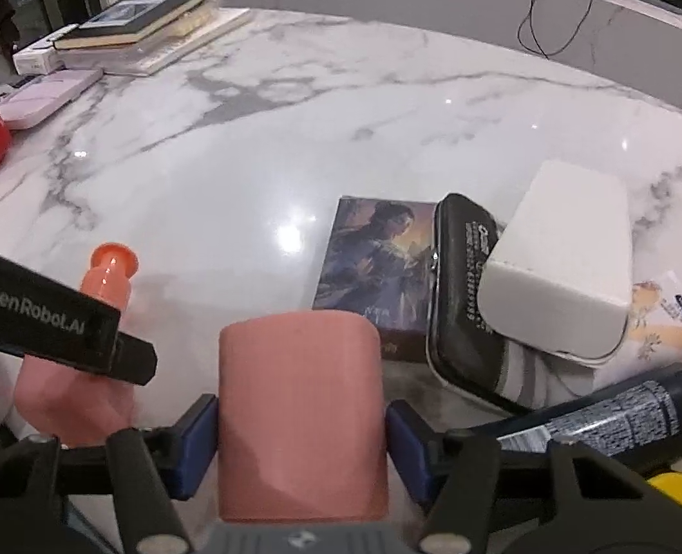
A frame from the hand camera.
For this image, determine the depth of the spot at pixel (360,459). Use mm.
About 114 millimeters.

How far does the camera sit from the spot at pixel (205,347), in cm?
22.5 centimeters, roughly.

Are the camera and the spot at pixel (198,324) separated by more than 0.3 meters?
no

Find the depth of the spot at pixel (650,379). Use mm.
169 millimeters or so.

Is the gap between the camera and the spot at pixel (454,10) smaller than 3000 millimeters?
yes

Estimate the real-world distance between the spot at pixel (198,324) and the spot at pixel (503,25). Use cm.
It comes to 165.6 centimeters.

